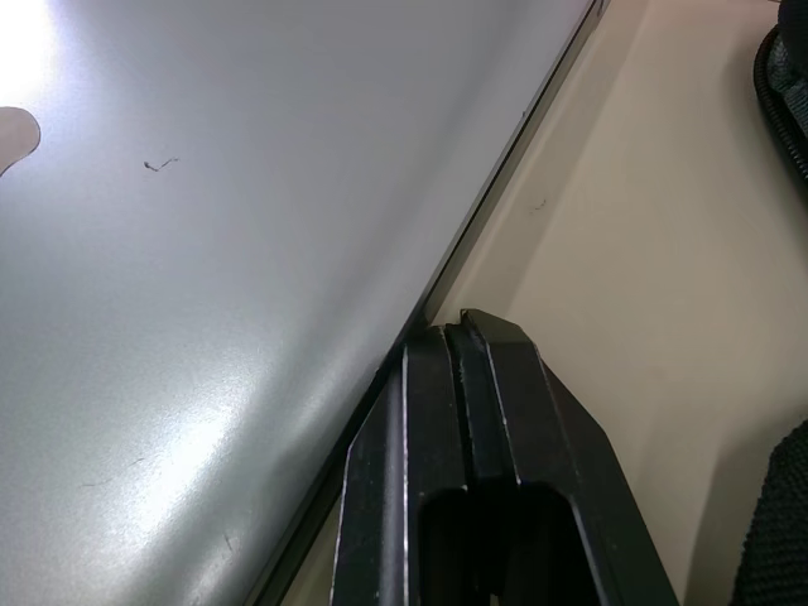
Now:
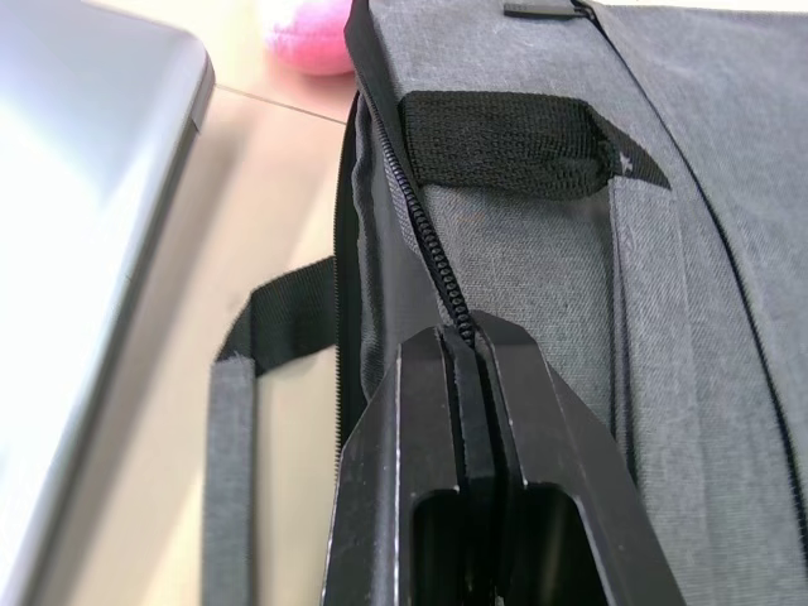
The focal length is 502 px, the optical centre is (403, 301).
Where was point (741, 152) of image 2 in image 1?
out of view
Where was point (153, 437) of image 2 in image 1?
hidden
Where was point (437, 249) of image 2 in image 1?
moved
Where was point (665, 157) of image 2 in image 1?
out of view
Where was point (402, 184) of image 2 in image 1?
moved
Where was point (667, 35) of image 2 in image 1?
out of view
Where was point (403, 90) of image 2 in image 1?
out of view
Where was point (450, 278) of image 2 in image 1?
moved
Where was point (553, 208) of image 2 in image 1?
out of view
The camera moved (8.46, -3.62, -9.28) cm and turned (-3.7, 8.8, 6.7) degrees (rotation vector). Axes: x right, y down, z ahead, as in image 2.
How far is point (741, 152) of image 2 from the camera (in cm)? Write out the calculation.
Match in image 1: out of view, so can't triangulate
Estimated depth: about 14.0 cm
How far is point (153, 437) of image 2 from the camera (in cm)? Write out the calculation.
Match in image 1: hidden, so can't triangulate
Estimated depth: about 18.0 cm
